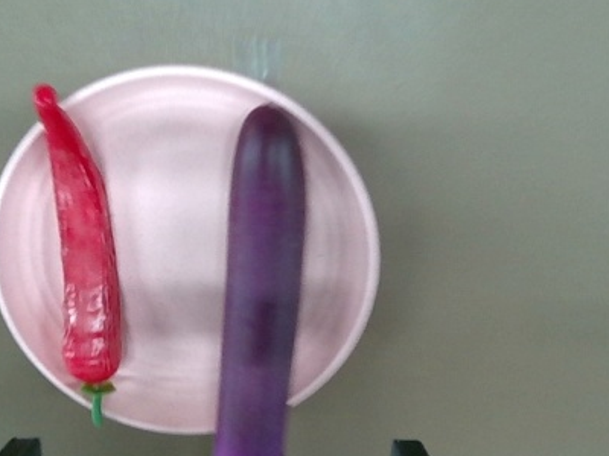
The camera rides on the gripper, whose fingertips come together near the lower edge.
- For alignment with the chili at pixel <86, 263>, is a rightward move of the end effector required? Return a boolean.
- False
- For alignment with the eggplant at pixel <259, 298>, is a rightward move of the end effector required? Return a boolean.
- True
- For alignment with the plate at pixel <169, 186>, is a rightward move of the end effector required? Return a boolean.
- False
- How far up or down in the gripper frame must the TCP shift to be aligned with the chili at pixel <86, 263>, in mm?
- It's 31 mm up in the gripper's frame.
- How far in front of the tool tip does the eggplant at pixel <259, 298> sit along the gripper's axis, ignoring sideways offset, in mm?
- The eggplant at pixel <259, 298>: 129 mm.
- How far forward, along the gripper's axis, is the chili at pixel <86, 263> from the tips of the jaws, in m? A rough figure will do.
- Estimated 0.15 m.
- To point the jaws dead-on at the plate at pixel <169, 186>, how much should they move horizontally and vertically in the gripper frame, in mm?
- Go 37 mm left and 72 mm up.
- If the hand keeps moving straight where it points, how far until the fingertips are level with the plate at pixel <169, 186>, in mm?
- 166 mm.
